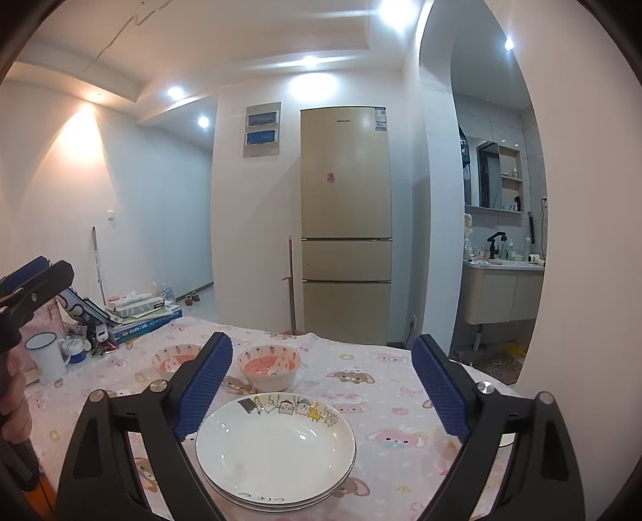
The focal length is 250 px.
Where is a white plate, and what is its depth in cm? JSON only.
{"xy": [281, 449], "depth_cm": 27.4}
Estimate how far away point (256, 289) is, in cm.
203.1
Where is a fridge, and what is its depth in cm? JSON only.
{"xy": [346, 206], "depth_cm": 135.5}
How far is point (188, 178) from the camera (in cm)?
318.4
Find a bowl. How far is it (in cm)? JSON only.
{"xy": [271, 368], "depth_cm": 48.3}
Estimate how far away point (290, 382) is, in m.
0.418
